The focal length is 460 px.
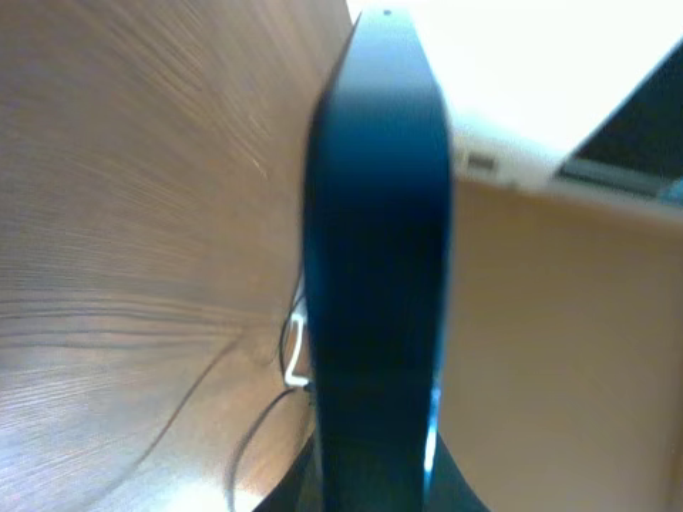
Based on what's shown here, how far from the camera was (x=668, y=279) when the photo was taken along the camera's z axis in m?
0.952

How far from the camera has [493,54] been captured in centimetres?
56.9

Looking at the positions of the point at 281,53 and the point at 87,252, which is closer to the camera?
the point at 87,252

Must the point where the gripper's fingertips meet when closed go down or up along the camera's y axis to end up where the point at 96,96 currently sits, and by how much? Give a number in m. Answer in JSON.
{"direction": "up", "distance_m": 0.115}

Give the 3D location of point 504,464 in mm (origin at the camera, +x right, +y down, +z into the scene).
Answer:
(342, 438, 936)

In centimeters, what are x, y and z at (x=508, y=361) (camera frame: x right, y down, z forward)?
(36.4, 23.1, 97.5)

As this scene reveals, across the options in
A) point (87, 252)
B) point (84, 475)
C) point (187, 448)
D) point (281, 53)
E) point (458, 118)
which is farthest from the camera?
point (458, 118)

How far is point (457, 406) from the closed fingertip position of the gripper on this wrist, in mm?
959

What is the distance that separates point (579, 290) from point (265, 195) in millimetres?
797

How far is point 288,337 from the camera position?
27.75 inches

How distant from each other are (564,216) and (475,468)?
1.080 meters

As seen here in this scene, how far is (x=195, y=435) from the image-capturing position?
47.6cm

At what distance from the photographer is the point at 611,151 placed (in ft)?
2.637

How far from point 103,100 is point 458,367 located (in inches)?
35.17

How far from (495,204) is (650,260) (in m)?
0.366

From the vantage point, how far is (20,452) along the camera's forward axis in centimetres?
26.2

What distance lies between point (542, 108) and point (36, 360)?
0.673 metres

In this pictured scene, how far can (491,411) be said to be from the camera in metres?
0.960

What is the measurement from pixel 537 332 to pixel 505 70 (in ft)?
1.973

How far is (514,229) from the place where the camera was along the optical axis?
1.039 meters

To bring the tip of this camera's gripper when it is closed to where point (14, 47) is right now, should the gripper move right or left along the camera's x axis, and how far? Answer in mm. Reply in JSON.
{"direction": "left", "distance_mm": 141}

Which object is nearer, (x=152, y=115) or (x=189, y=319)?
(x=152, y=115)

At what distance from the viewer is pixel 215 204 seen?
0.389m

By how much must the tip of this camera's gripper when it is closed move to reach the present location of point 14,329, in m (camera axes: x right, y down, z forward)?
(-0.165, 0.002, 0.142)

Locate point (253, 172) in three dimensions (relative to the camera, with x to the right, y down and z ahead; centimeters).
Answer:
(-8.1, -7.8, 44.3)

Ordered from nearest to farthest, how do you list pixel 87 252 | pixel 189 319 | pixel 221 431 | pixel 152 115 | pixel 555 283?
pixel 87 252 < pixel 152 115 < pixel 189 319 < pixel 221 431 < pixel 555 283

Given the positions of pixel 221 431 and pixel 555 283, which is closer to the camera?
pixel 221 431
